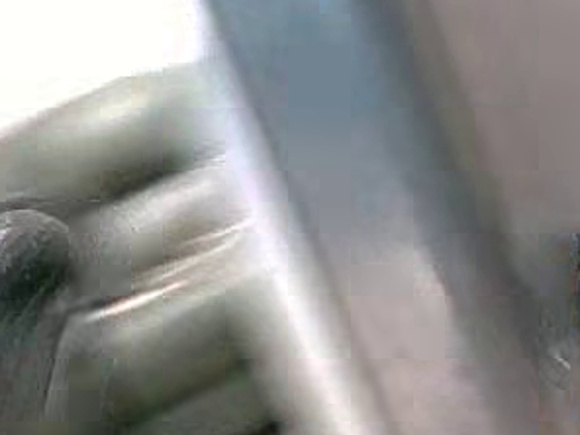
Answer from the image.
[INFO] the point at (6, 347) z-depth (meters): 0.079
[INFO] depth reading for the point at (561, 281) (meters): 0.109
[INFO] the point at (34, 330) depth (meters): 0.087
